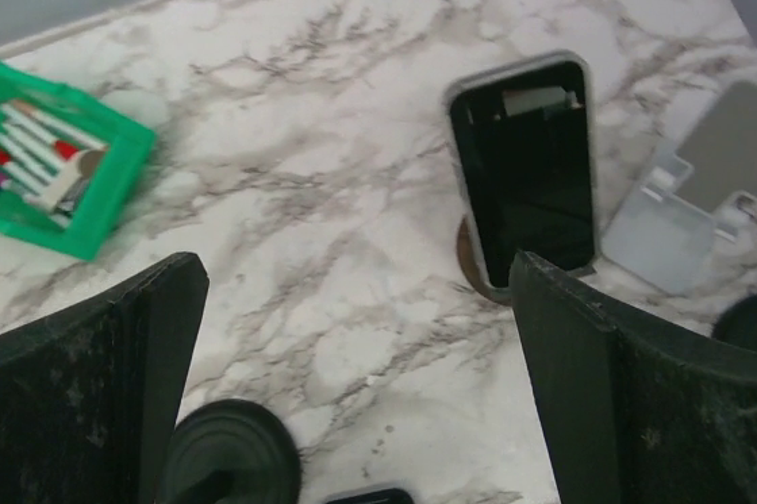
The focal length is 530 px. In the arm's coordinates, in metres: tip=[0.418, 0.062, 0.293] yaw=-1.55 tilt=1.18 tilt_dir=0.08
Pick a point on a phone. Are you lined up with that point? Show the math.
Phone: pixel (519, 116)
Going straight down, the gripper lands at: (422, 330)
Error right in the picture: about 0.065 m
Error up in the picture: about 0.094 m
Picture right, in the arm's axes = (cos(yaw), sin(yaw)) = (cos(-1.55), sin(-1.55)) = (0.021, -1.000)
Picture up, in the arm's axes = (-sin(yaw), cos(yaw)) = (1.000, 0.021)
Move = error right * picture right + error up * picture up = 0.065 * (0.021, -1.000) + 0.094 * (1.000, 0.021) = (0.095, -0.063) m
New position = tip + move = (0.418, 0.062) + (0.095, -0.063) = (0.513, -0.001) m
Distance to move = sqrt(0.095^2 + (-0.063)^2) = 0.114 m
Lined up (within 0.02 m)? 0.114 >= 0.02, so no
